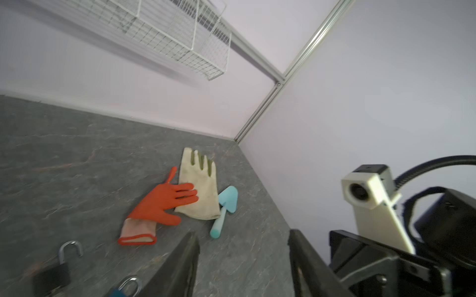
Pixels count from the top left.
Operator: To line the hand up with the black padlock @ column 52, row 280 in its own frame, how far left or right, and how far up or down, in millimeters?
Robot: 263 mm to the left and 173 mm down
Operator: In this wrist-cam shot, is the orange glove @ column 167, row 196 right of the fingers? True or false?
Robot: false
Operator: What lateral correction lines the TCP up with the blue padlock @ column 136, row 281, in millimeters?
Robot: 180 mm to the left
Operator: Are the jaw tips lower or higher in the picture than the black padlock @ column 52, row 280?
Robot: higher
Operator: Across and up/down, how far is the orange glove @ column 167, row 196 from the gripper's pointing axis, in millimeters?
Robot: 173 mm to the left and 195 mm down
